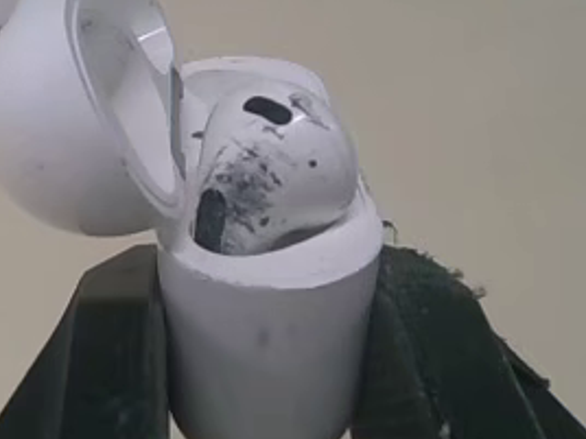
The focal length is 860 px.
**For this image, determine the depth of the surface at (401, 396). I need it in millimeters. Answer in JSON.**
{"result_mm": 71}

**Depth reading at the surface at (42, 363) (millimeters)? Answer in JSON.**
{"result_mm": 68}

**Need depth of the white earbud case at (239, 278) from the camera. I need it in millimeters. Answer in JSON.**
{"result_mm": 72}

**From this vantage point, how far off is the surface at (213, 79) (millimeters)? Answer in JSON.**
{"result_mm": 86}

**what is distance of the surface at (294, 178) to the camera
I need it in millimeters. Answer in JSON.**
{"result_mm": 74}

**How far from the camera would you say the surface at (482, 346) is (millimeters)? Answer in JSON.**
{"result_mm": 72}

